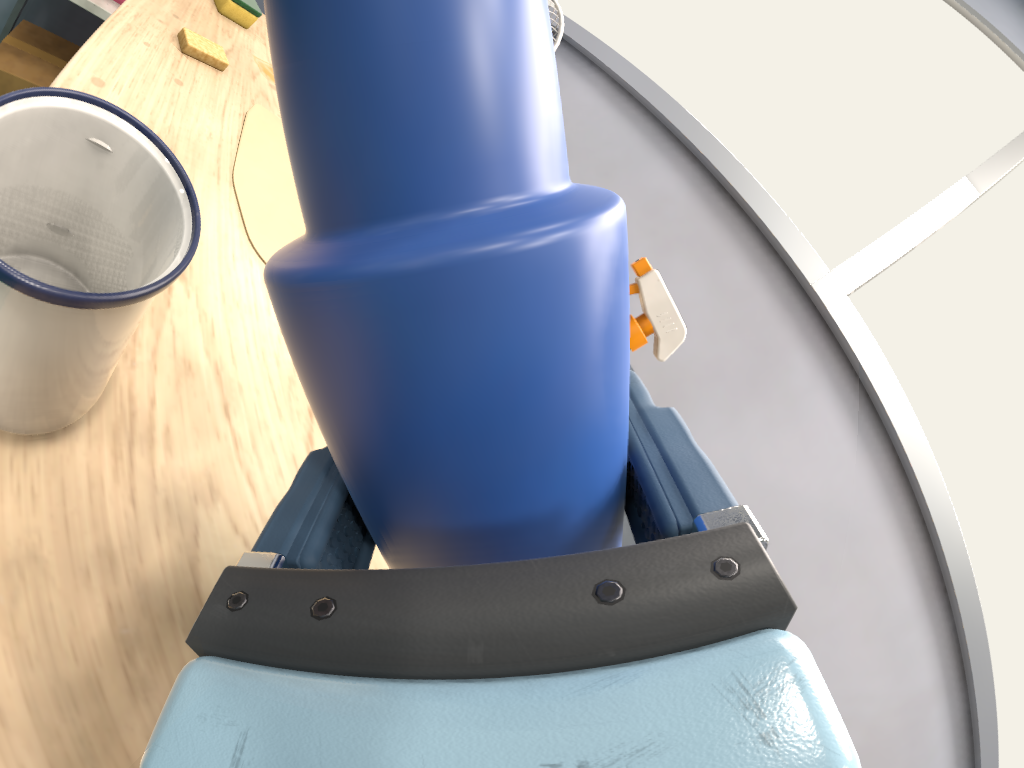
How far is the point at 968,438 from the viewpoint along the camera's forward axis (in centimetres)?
38.1

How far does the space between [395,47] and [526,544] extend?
0.296 ft

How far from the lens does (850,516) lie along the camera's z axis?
0.453 meters

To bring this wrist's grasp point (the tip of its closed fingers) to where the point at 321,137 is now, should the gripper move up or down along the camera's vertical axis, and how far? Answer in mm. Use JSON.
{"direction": "up", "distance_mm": 51}

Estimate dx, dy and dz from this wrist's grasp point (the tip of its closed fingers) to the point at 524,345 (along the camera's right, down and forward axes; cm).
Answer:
(0.8, -1.9, -8.9)

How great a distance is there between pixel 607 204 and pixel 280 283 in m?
0.056

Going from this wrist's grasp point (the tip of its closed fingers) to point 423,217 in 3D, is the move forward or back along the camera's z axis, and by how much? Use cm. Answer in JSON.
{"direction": "back", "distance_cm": 9.2}

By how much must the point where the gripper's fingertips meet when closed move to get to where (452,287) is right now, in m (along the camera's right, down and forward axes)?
(-0.002, -0.026, -0.096)

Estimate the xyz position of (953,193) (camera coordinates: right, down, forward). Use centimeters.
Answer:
(69.3, -29.9, 39.5)

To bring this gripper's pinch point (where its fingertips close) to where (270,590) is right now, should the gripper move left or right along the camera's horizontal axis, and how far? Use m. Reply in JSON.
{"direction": "left", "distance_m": 0.035}

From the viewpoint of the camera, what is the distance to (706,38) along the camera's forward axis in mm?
623

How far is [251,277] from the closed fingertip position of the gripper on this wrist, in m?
0.196

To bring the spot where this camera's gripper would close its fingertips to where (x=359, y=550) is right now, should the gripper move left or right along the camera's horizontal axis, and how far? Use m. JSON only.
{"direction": "left", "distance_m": 0.036}

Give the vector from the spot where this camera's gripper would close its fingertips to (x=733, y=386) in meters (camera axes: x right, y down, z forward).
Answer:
(0.307, -0.010, 0.396)

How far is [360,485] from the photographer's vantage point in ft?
0.276

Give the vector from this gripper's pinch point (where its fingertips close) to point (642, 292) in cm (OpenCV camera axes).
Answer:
(13.0, -10.0, 24.6)

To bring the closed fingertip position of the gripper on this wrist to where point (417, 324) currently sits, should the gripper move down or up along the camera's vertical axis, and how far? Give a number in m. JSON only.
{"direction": "up", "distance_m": 0.021}

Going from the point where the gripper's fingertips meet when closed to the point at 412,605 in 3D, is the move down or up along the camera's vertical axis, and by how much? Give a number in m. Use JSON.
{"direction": "down", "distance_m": 0.019}

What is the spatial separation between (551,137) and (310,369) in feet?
0.187

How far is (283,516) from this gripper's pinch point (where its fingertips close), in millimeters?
79
